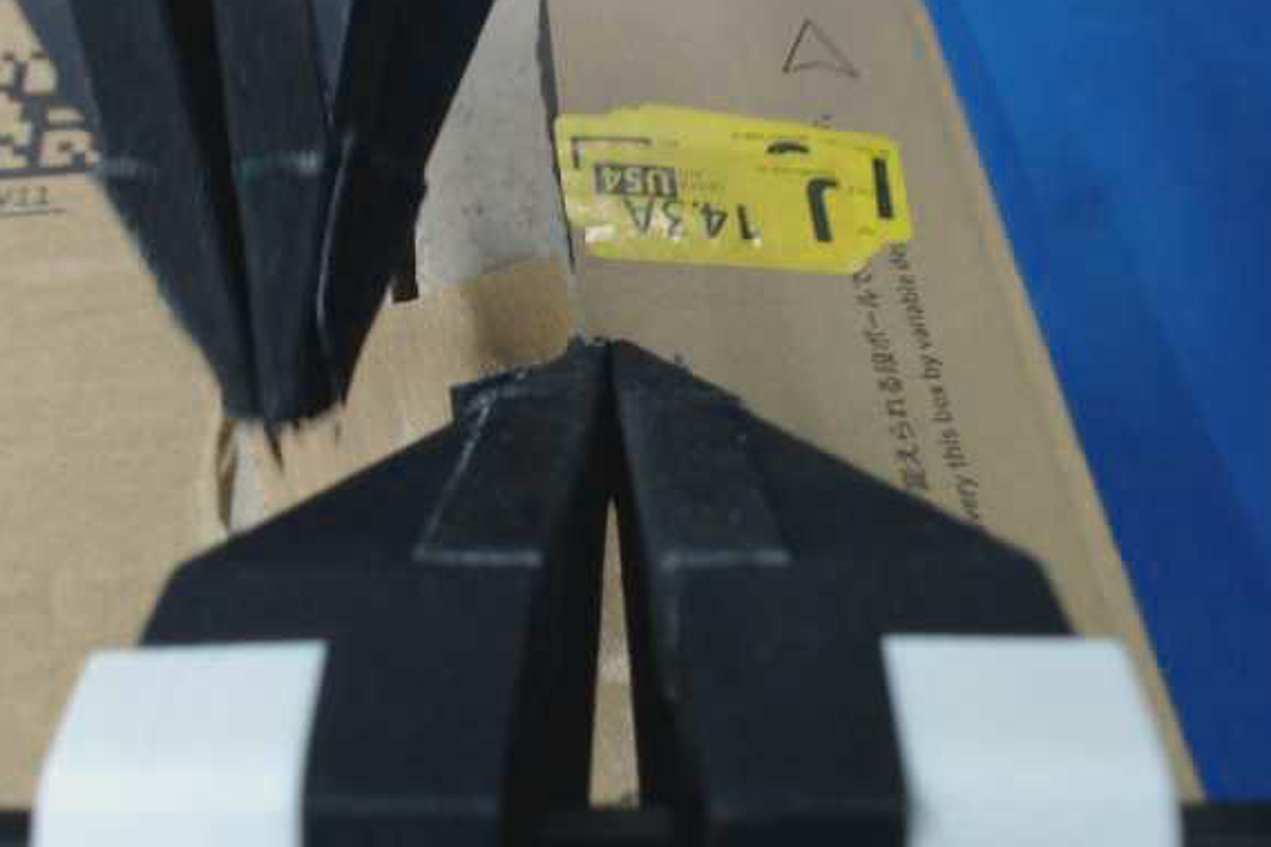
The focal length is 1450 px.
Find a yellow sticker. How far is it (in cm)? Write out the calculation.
Location: (662, 182)
Opposite edges: (562, 177), (905, 200)
Size in pixels = sqrt((905 - 562)**2 + (200 - 177)**2) = 344 px
Actual size ~ 5.9 cm
Distance = focal length * actual size / size in pixels = 1450 * 5.9 / 344 = 24.9 cm
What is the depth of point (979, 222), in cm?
24.8
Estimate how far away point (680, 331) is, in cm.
22.6
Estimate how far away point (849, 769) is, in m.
0.079
